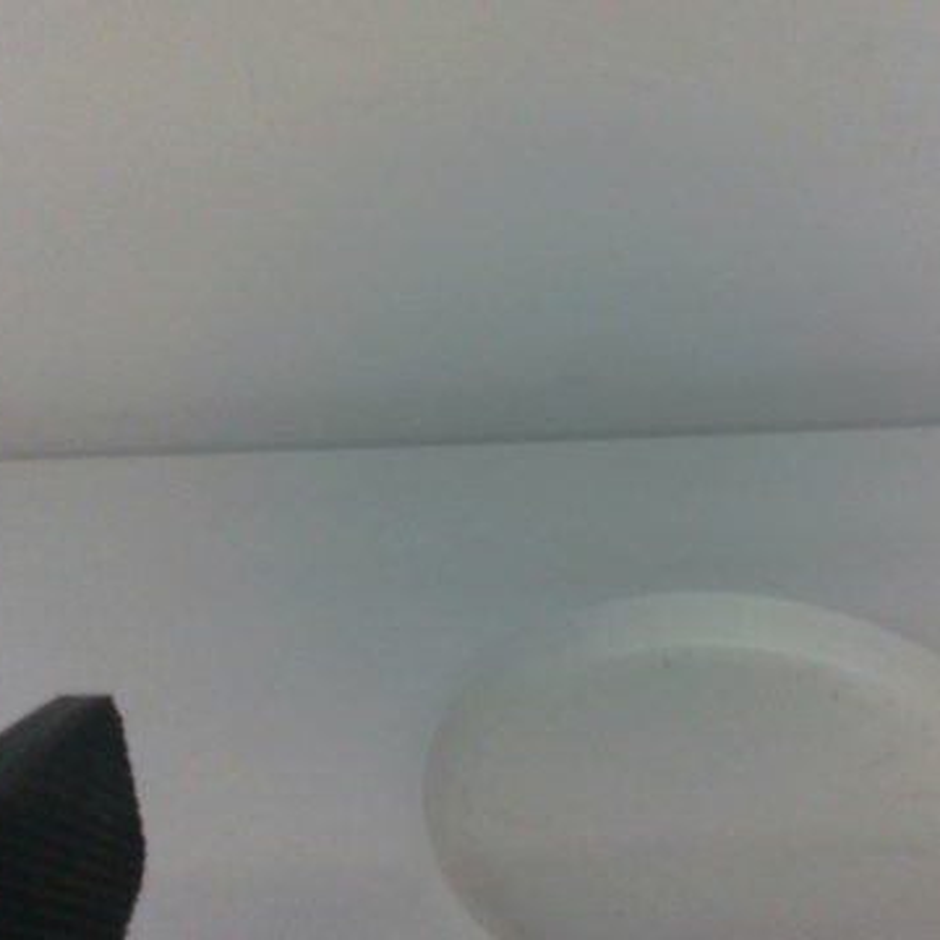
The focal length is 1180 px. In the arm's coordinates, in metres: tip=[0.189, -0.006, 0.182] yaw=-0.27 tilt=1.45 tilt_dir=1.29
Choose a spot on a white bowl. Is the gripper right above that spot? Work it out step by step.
White bowl: pixel (721, 771)
Spot straight below the gripper: below the picture
Offset right in the picture ≈ 0.054 m
Offset up in the picture ≈ 0.190 m
Picture right, in the arm's axes = (cos(yaw), sin(yaw)) = (cos(-0.27), sin(-0.27)) = (0.964, -0.267)
Picture up, in the arm's axes = (-sin(yaw), cos(yaw)) = (0.267, 0.964)
Move = offset right × picture right + offset up × picture up = 0.054 × (0.964, -0.267) + 0.190 × (0.267, 0.964) = (0.103, 0.169) m
Target = tip + move = (0.189, -0.006) + (0.103, 0.169) = (0.292, 0.163) m
Distance to move = √(0.103² + 0.169²) = 0.198 m
Lined up (within 0.02 m)? 0.198 ≥ 0.02, so no
